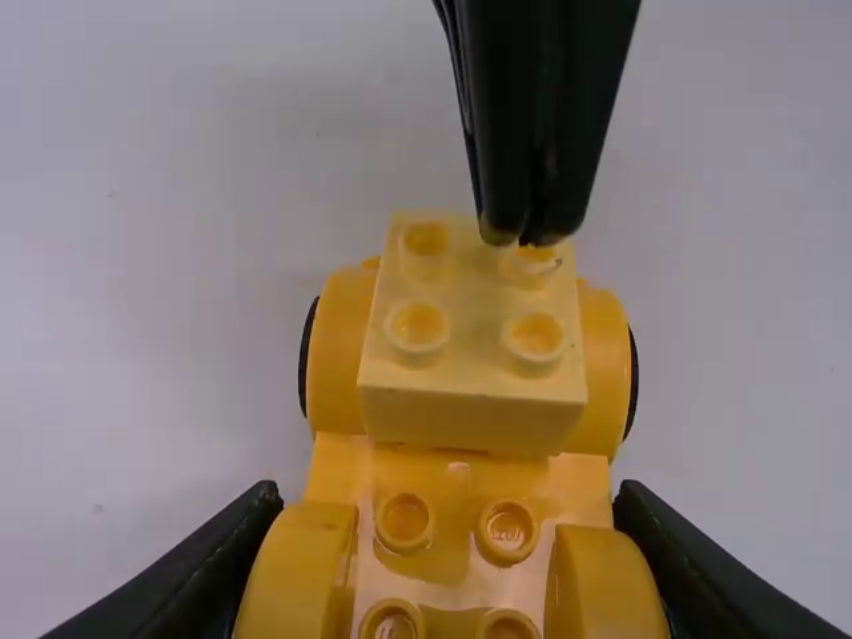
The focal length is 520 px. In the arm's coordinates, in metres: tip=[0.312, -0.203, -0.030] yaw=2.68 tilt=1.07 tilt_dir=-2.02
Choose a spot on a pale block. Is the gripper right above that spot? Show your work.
Pale block: at (473, 417)
Spot straight below the gripper: (439, 512)
Offset right in the picture ≈ 0.006 m
Offset up in the picture ≈ 0.006 m
Picture right, in the arm's axes = (cos(yaw), sin(yaw)) = (cos(2.68), sin(2.68)) = (-0.895, 0.445)
Picture up, in the arm's axes = (-sin(yaw), cos(yaw)) = (-0.445, -0.895)
Move = offset right × picture right + offset up × picture up = 0.006 × (-0.895, 0.445) + 0.006 × (-0.445, -0.895) = (-0.008, -0.003) m
Goal = tip + move = (0.312, -0.203) + (-0.008, -0.003) = (0.304, -0.206) m
Length of the move = √((-0.008)² + (-0.003)²) = 0.009 m
Lined up (within 0.02 m)? 0.009 < 0.02, so yes
